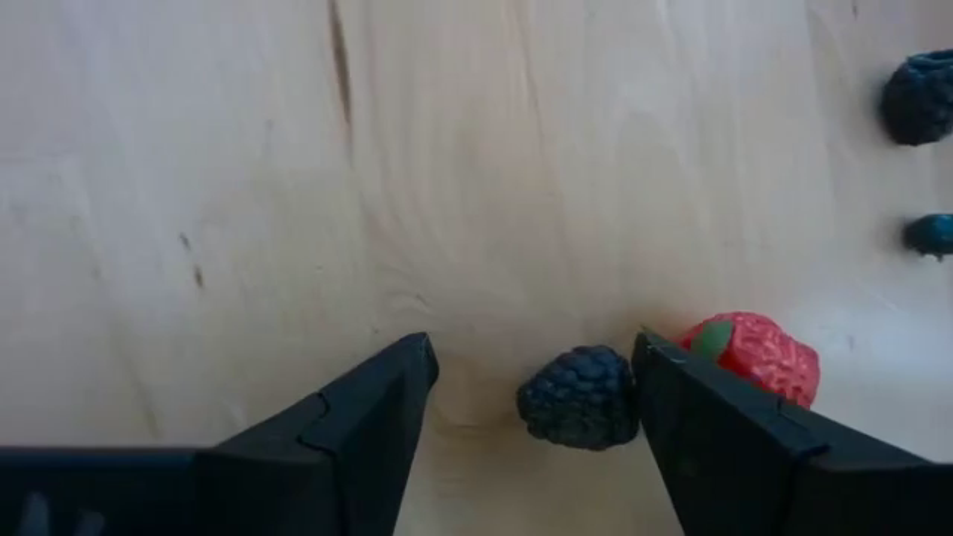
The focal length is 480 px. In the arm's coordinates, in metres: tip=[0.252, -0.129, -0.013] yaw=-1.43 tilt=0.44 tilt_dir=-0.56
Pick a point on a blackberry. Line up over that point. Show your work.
Blackberry: pixel (579, 398)
Spot straight below the gripper: (519, 353)
Gap right in the image ≈ 0.010 m
Gap up in the image ≈ -0.008 m
Image right, in the arm's axes = (cos(yaw), sin(yaw)) = (cos(-1.43), sin(-1.43)) = (0.140, -0.990)
Image up, in the arm's axes = (-sin(yaw), cos(yaw)) = (0.990, 0.140)
Move = gap right · image right + gap up · image up = 0.010 · (0.140, -0.990) + (-0.008) · (0.990, 0.140) = (-0.007, -0.011) m
Target = tip + move = (0.252, -0.129) + (-0.007, -0.011) = (0.245, -0.140) m
Length of the move = √((-0.007)² + (-0.011)²) = 0.013 m
Lined up before moving (within 0.02 m)? 0.013 < 0.02, so yes
